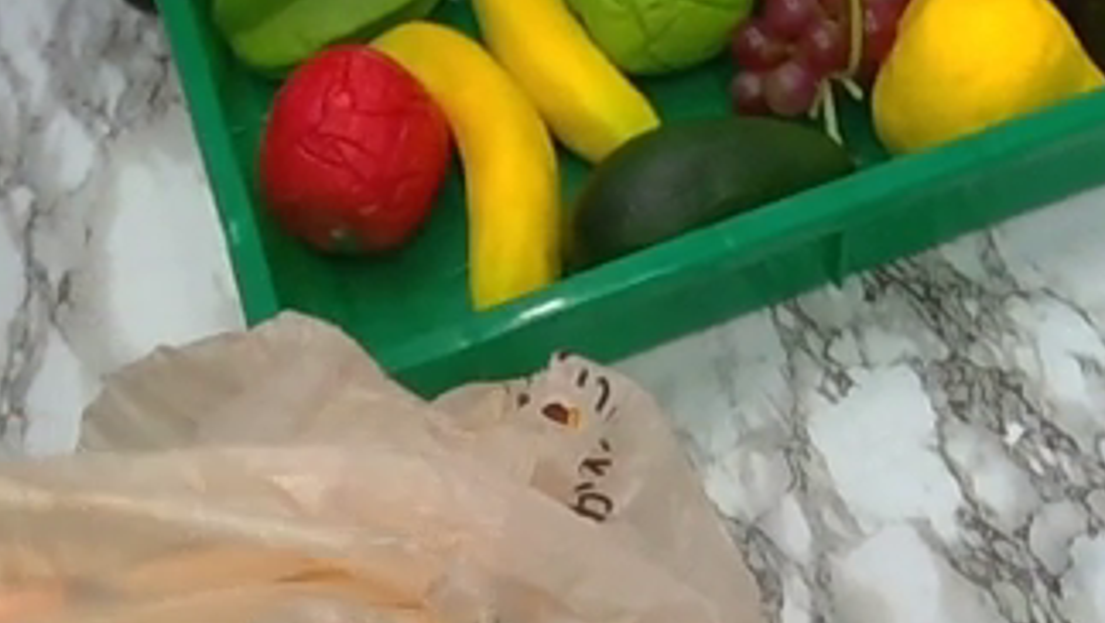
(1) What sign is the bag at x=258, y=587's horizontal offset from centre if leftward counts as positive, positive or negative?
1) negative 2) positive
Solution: 2
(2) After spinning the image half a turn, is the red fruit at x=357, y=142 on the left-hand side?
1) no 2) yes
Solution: 1
